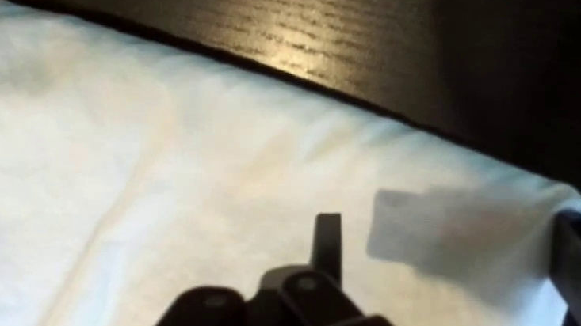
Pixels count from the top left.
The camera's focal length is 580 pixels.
Question: Which is closer to where the photo was taken from, the point at (70, 20) or the point at (478, 30)?
Answer: The point at (478, 30).

Question: Which is closer to where the photo was taken from, the point at (114, 187) or the point at (570, 248)?
Answer: The point at (570, 248).

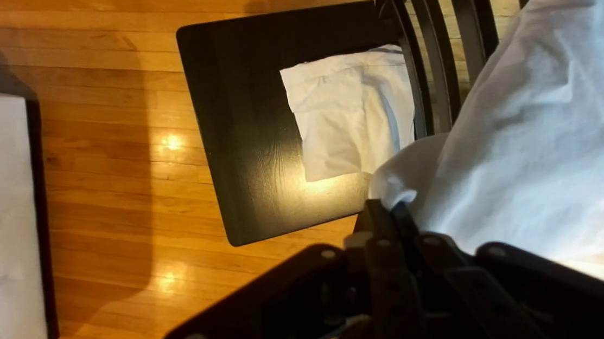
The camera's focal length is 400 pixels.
Question: Which is closer to where the photo was taken from, the point at (182, 43) or the point at (9, 2)?
Answer: The point at (182, 43).

Question: Which is closer to where the photo was taken from, the point at (341, 138) or the point at (49, 315)?
Answer: The point at (341, 138).

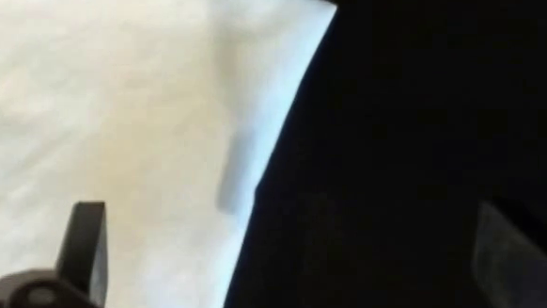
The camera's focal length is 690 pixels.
Question: Which is closer to where the photo was taken from, the point at (265, 291) or the point at (6, 107)?
Answer: The point at (6, 107).

